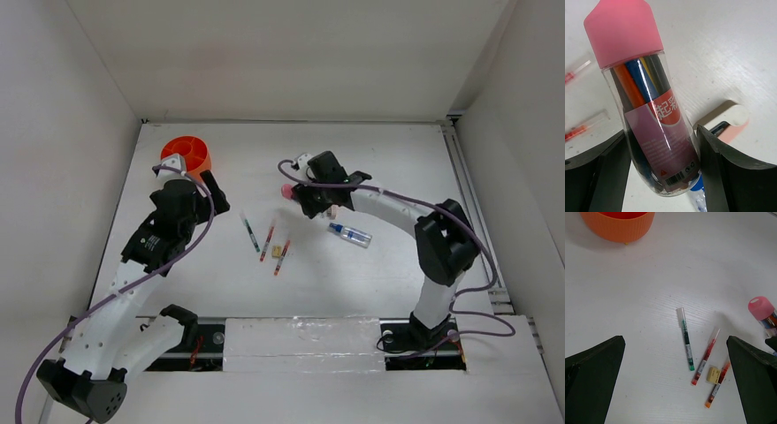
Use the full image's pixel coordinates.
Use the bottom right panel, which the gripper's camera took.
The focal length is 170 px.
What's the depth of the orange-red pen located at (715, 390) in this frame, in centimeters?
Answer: Around 37.8 centimetres.
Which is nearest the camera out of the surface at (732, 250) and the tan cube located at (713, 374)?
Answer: The tan cube located at (713, 374).
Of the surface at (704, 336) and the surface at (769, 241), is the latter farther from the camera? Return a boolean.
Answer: True
